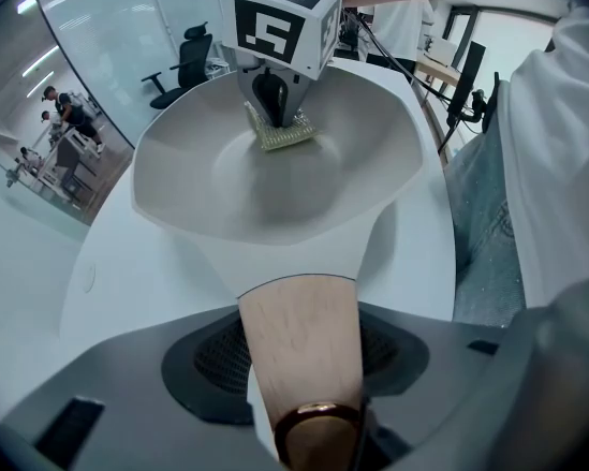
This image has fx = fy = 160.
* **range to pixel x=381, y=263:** 171 mm.
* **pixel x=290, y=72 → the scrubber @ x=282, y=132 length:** 98 mm.
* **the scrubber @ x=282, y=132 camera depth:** 222 mm.
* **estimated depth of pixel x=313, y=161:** 213 mm.
